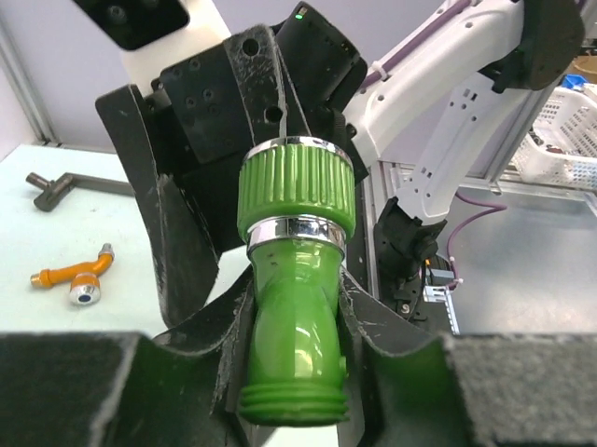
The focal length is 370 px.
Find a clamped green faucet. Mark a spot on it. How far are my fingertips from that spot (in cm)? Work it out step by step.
Where the fingertips would meet: at (297, 269), depth ≈ 14.9 cm
Clamped green faucet: at (297, 179), depth ≈ 10.6 cm
Ahead = object depth − fingertip depth = 10.6 − 14.9 = -4.3 cm
Right of the fingertips ≈ 0.1 cm
Down from the fingertips ≈ -3.1 cm
Straight-line distance = √(ahead² + right² + down²) = √((-4.3)² + 0.1² + (-3.1)²) = 5.3 cm
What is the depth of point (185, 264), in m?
0.152
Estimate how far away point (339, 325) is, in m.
0.104
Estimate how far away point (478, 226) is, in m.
0.723
